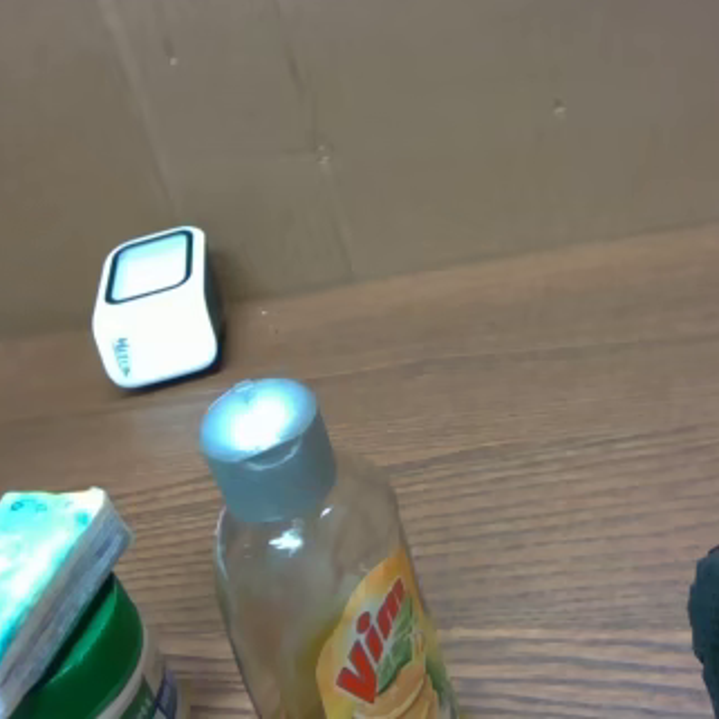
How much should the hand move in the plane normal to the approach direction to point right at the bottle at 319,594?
left: 0.3 in; down: 2.8 in
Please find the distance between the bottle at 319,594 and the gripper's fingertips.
3.9 in
